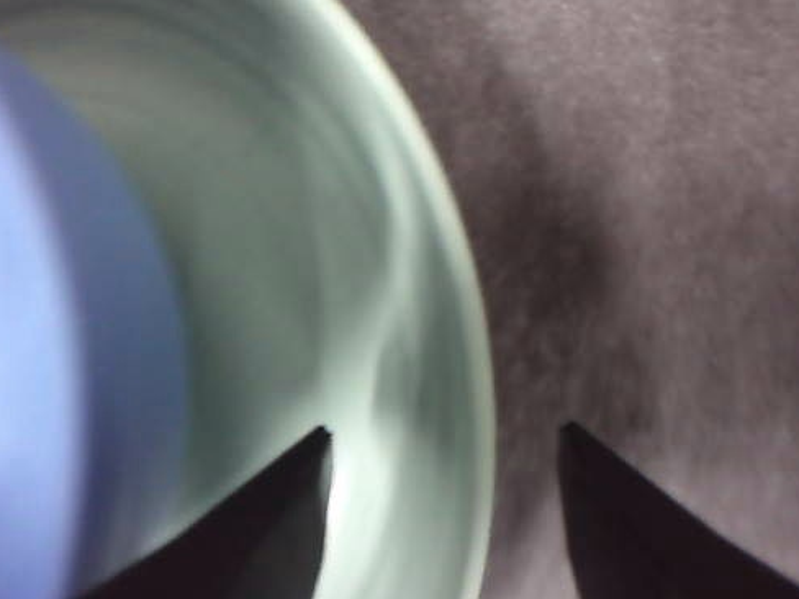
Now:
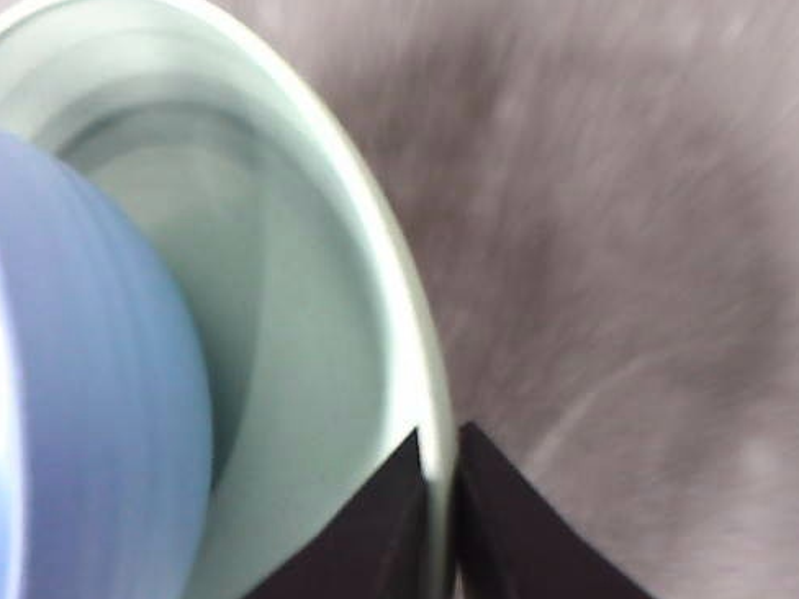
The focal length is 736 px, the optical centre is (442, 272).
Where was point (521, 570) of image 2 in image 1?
on the gripper
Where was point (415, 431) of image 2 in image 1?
moved
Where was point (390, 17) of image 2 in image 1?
out of view
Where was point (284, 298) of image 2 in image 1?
out of view
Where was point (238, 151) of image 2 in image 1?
out of view
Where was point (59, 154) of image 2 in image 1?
out of view
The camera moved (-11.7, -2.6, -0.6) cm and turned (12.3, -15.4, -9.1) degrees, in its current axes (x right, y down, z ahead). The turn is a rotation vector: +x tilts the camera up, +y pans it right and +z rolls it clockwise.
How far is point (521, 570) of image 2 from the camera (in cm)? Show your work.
In image 1: it moves with the camera, so can't triangulate
Depth ≈ 7.8 cm
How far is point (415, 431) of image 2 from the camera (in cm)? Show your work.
In image 1: it moved, so can't triangulate
Depth ≈ 11.6 cm
